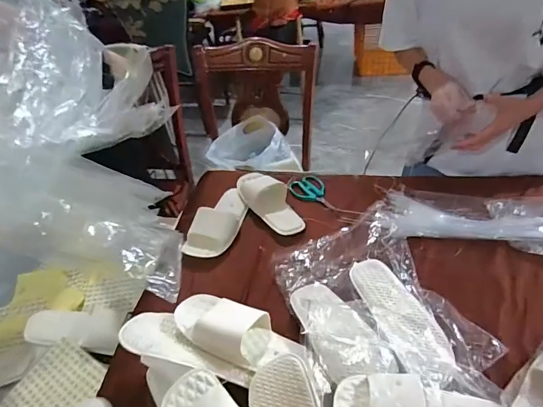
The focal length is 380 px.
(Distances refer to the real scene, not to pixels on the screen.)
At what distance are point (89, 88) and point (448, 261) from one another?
0.71 metres

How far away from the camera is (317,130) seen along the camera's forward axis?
2.77 metres

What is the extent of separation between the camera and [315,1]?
2383mm

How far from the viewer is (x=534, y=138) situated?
87.5cm

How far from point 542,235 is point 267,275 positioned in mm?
559

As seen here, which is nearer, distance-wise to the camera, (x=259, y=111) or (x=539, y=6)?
(x=539, y=6)

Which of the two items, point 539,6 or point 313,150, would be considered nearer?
point 539,6

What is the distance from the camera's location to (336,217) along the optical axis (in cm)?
89.3

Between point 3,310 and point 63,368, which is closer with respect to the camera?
point 63,368

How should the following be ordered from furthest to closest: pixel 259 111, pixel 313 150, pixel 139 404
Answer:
pixel 313 150, pixel 259 111, pixel 139 404

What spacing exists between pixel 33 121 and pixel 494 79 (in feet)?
2.87

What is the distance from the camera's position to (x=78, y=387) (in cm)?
73.5

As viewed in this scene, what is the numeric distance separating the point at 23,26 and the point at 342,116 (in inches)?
100.03

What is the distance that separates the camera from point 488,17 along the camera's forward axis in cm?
78.5

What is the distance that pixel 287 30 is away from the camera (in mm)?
2359

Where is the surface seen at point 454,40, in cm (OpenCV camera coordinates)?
(41.2, -36.9, 86.3)

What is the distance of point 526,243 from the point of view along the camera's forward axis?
77.9cm

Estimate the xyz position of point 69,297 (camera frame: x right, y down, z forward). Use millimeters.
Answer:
(-486, 226, 924)

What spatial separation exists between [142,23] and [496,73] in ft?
6.25

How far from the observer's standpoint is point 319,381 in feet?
1.90

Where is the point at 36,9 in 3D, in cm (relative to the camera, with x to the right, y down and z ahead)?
(-23.0, -19.0, 37.4)

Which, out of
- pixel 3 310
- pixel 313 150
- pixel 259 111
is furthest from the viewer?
pixel 313 150

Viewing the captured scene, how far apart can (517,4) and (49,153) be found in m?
0.84
